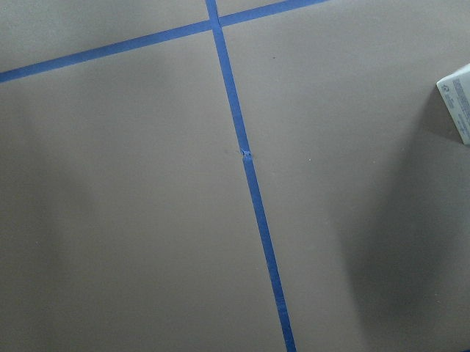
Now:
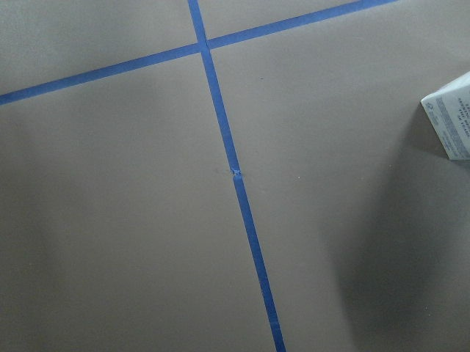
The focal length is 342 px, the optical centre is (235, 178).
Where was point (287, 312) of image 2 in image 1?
[295, 295]
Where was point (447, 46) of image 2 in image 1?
[465, 28]
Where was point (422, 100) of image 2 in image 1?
[438, 83]
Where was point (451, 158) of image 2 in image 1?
[465, 142]
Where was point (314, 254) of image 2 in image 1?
[324, 237]
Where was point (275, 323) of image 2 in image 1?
[283, 306]
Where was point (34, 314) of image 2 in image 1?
[40, 294]
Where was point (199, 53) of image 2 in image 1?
[210, 31]
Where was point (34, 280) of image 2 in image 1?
[40, 259]
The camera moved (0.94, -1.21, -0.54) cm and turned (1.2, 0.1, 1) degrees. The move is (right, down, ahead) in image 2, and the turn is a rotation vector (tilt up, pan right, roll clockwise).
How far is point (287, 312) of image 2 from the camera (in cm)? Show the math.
Same point in image 1: (295, 295)
Lens distortion: small
Without the rotation = (295, 295) rotated by (-1.2, -0.1, -1) degrees = (297, 302)
Shift in x = 297 - 287 = 10 px
Pixels from centre = 297 - 235 = 62 px
Depth = (focal length * move right - pixels from centre * move ahead) / shift = (342 * 0.94 - 62 * (-0.54)) / 10 = (321.48 - (-33.48)) / 10 = 354.96 / 10 = 35.5 cm
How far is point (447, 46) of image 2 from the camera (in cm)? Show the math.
Same point in image 1: (465, 28)
Lens distortion: small
Without the rotation = (465, 28) rotated by (-1.2, -0.1, -1) degrees = (460, 33)
Shift in x = 460 - 447 = 13 px
Pixels from centre = 460 - 235 = 225 px
Depth = (focal length * move right - pixels from centre * move ahead) / shift = (342 * 0.94 - 225 * (-0.54)) / 13 = (321.48 - (-121.5)) / 13 = 442.98 / 13 = 34.1 cm
